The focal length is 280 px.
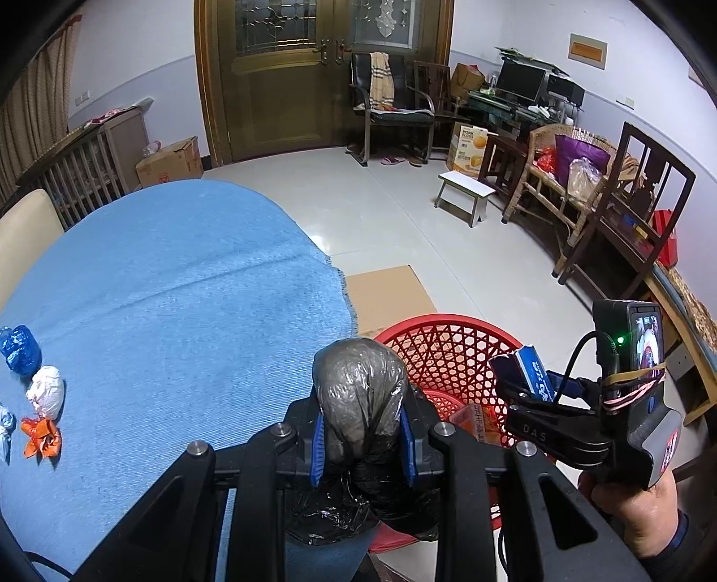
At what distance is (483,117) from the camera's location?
6.361 feet

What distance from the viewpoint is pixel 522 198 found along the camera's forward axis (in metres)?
1.446

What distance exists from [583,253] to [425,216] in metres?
0.961

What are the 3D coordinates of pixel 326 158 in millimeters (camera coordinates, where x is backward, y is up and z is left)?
(-2068, 1256, 258)

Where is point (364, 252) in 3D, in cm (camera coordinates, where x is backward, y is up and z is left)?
(-126.1, 25.5, -3.7)

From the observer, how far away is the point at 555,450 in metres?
0.118

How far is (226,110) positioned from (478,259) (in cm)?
228.9

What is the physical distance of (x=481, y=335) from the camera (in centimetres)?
31.1

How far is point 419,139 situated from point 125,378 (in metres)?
2.634

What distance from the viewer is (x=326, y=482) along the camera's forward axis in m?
0.094

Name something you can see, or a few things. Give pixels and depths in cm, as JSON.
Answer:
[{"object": "blue-clothed bench", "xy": [179, 278], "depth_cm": 27.0}, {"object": "flat cardboard", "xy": [390, 293], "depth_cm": 48.8}, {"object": "red basket", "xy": [444, 354], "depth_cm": 33.5}]

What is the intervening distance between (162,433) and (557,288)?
1.574m

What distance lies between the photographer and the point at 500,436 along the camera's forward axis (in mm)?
292

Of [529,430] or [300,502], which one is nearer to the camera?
[300,502]

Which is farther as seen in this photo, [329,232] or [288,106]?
[288,106]

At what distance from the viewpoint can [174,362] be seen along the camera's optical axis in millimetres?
203

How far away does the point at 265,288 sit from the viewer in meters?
0.260

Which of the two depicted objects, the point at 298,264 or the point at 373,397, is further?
the point at 298,264
